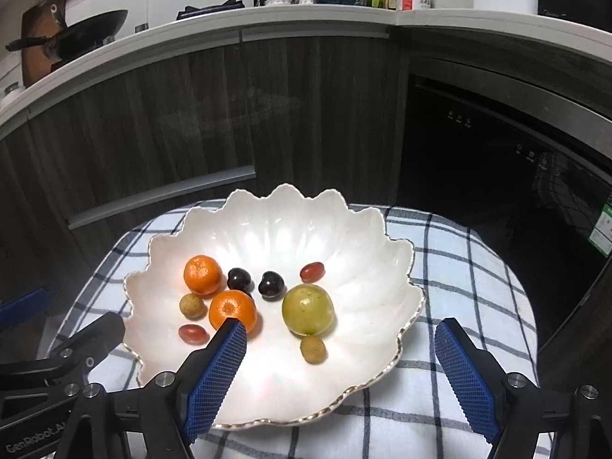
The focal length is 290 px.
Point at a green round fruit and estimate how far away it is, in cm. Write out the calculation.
Position in the image: (306, 303)
Edges: (281, 309), (333, 309)
Size in pixels = 333 - 281 = 52 px
True size ≈ 4.7 cm
Depth = focal length · true size / size in pixels = 290 · 4.7 / 52 = 26.2 cm
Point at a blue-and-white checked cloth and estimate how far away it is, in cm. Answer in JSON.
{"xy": [399, 454], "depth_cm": 17.7}
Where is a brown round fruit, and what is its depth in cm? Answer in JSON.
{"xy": [312, 347], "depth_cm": 23.5}
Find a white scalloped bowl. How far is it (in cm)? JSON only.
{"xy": [283, 232], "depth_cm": 35.2}
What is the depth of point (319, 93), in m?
0.63
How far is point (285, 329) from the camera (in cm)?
26.7
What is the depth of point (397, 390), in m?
0.22
